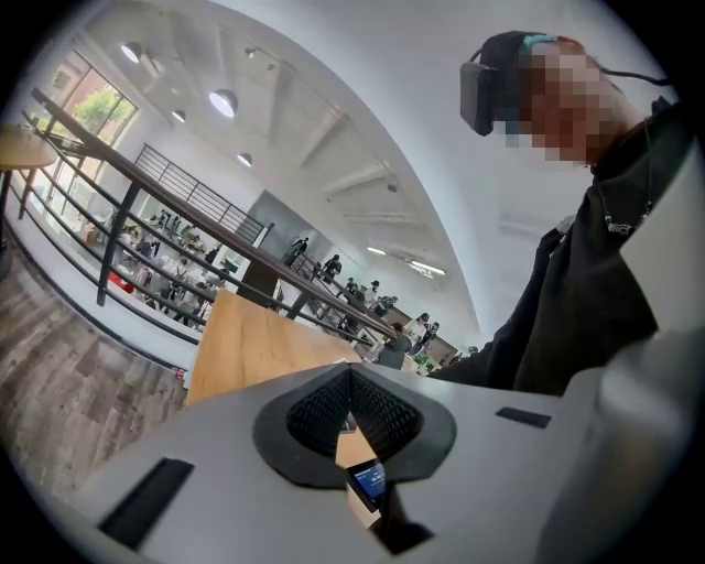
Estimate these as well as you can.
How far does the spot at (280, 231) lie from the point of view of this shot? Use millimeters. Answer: 5995mm
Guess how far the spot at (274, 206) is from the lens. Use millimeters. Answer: 5571mm
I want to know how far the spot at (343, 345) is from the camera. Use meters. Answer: 1.195m
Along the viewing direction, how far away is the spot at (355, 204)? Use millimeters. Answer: 5511mm
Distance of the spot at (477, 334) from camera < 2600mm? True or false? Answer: False
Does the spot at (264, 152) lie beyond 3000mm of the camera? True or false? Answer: True
